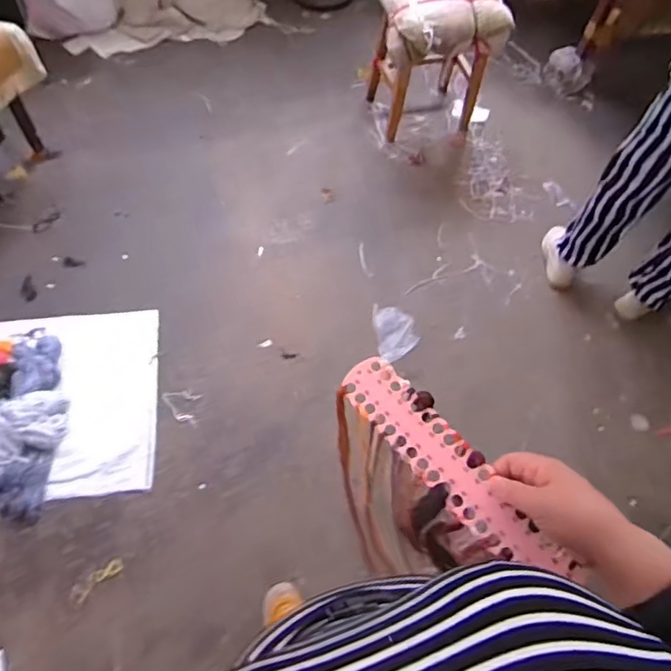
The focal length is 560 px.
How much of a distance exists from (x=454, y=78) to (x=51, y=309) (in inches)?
69.14

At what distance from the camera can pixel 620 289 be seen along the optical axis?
1.81m

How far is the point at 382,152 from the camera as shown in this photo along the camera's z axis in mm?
2087

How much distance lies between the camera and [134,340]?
169.0 cm

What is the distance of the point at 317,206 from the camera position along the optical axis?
2011mm

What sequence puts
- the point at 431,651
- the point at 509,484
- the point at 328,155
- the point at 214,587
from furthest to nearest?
the point at 328,155 → the point at 214,587 → the point at 509,484 → the point at 431,651

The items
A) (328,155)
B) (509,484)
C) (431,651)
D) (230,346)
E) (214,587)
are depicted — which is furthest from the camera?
(328,155)

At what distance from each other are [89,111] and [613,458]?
222.7 centimetres

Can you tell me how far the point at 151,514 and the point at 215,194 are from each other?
1.12m

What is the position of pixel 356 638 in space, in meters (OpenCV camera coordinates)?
(0.013, 0.184, 0.338)

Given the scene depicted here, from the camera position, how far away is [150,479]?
4.939 ft

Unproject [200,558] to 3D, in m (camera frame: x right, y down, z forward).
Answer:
(-0.355, 0.586, 1.466)

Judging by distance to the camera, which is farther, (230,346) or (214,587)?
(230,346)

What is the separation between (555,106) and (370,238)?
114.3 cm

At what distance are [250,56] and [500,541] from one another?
235.1 cm

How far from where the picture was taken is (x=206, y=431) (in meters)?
1.57

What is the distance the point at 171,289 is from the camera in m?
1.75

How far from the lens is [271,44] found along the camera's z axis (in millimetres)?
2430

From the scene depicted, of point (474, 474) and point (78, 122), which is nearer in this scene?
point (474, 474)

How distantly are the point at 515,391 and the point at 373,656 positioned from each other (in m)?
1.56

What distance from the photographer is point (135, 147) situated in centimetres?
210.1

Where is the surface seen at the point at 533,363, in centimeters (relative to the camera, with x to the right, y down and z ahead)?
(63.8, 8.9, 179.5)

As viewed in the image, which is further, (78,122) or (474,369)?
(78,122)
